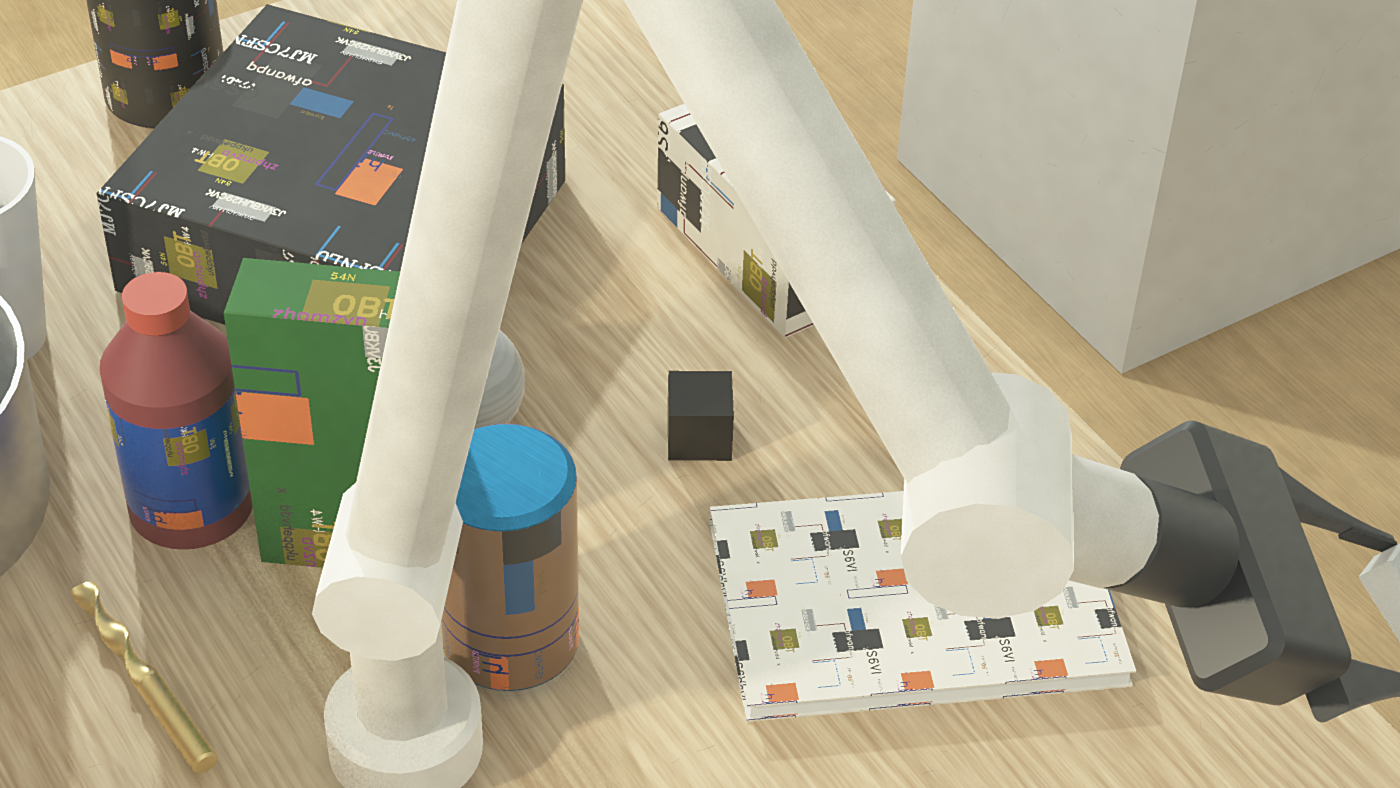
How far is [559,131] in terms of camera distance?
141.6 cm

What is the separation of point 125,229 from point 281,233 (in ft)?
0.31

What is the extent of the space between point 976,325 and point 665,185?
0.20 m

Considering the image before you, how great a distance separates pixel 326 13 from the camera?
1.56m

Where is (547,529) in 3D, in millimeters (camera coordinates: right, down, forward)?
(-68, 61, 1106)

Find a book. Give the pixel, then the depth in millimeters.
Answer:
[873, 630], 1198 millimeters

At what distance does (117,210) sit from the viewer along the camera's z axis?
132.6 cm

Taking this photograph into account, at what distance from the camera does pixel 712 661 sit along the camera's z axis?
1.20 metres

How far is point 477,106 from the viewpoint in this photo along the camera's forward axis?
2.809 ft

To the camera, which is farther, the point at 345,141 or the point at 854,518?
the point at 345,141

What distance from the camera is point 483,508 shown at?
1099mm

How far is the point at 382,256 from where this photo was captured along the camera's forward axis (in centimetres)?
129.1

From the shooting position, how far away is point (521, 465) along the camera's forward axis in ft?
3.67

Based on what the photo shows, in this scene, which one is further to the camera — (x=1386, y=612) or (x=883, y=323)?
(x=1386, y=612)

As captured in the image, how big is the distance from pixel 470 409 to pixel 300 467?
0.23 metres

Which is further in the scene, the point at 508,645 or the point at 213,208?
the point at 213,208

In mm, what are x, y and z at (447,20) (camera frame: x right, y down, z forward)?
(-159, -236, 1561)

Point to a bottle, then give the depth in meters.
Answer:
(175, 419), 1.176 meters

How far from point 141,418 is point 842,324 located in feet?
1.65
